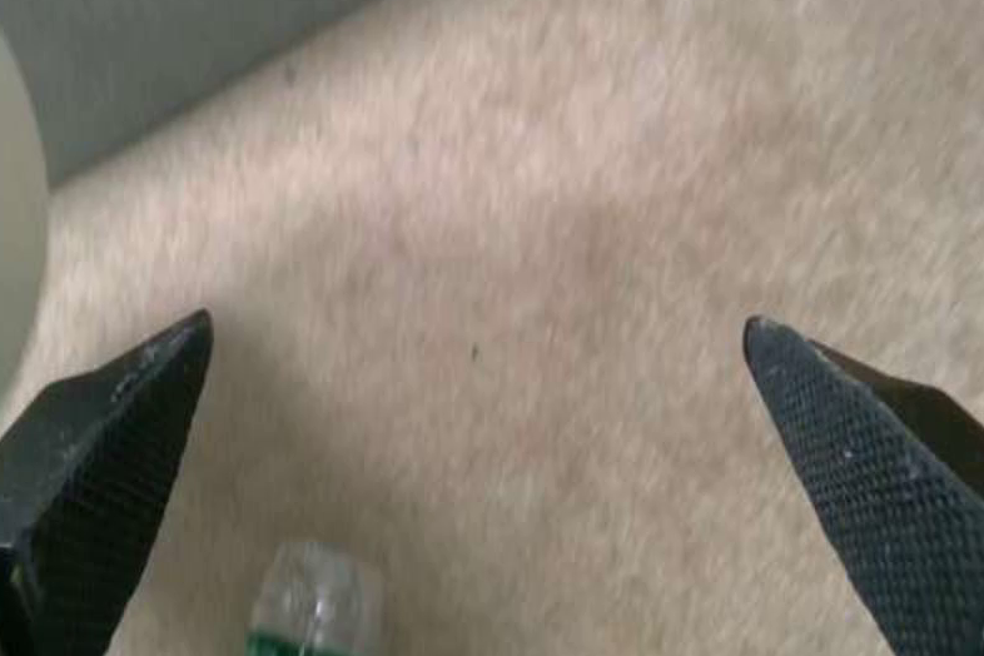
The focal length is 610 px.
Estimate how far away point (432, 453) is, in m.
0.323
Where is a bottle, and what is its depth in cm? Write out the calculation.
Location: (311, 642)
Opposite edges: (250, 628), (378, 641)
Size in the image = sqrt((378 - 250)**2 + (641 - 628)**2) = 129 px
True size ~ 5.3 cm
Distance = focal length * true size / size in the image = 610 * 5.3 / 129 = 25.1 cm
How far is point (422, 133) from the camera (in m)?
0.410
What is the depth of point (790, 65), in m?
0.386
